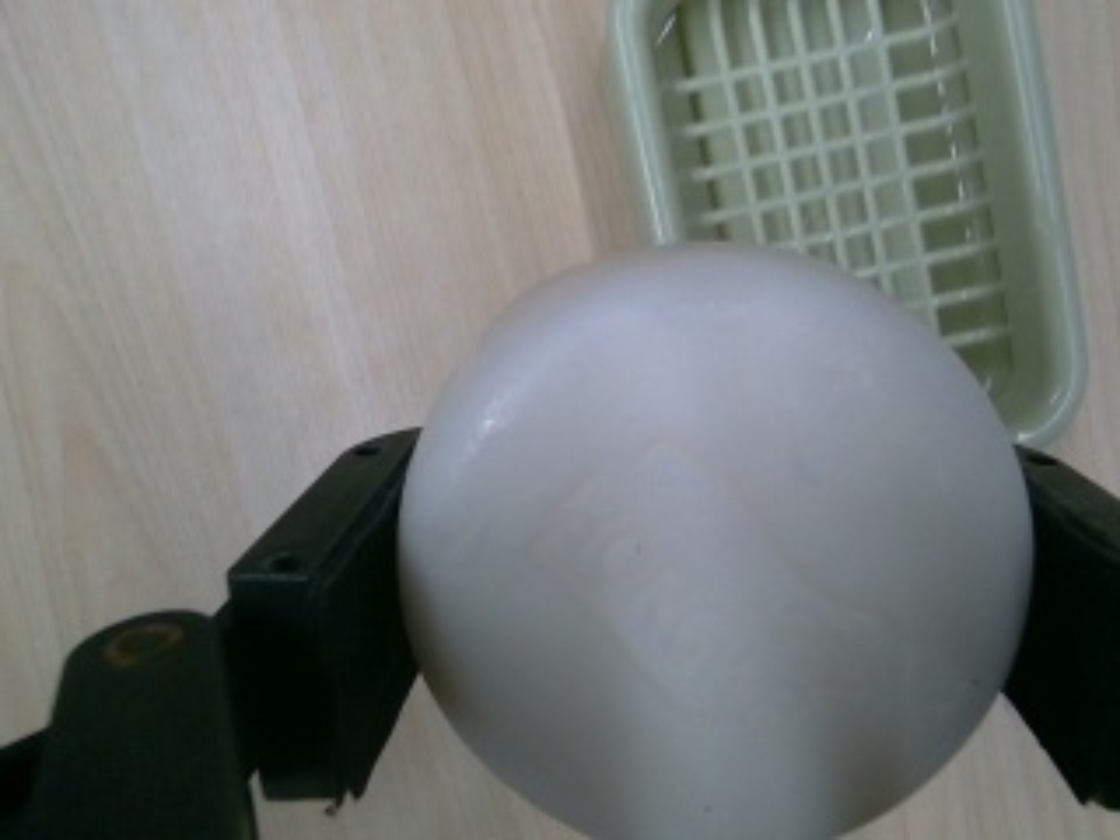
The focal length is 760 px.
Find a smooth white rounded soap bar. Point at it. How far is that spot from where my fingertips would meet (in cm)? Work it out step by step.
Where the fingertips would meet: pixel (675, 463), depth ≈ 11.2 cm
Smooth white rounded soap bar: pixel (715, 537), depth ≈ 6.5 cm
Forward = object depth − fingertip depth = 6.5 − 11.2 = -4.7 cm
Right of the fingertips ≈ 0.0 cm
Down from the fingertips ≈ 0.3 cm
Distance = √(forward² + right² + down²) = √((-4.7)² + 0.0² + 0.3²) = 4.7 cm
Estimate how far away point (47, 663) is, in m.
0.197
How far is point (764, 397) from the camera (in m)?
0.064
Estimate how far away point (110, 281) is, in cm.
18.6
